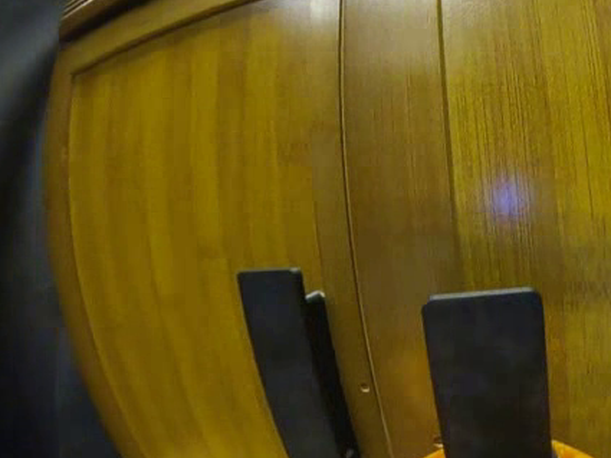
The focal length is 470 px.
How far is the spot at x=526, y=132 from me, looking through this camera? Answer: approximately 0.165m
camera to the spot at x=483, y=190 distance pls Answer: approximately 0.175m
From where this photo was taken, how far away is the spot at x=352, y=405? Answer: approximately 0.235m
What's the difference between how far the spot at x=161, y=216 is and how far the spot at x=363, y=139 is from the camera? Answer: approximately 0.107m
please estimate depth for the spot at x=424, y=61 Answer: approximately 0.166m
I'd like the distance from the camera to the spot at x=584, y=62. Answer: approximately 0.151m
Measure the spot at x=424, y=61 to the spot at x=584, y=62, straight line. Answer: approximately 0.067m
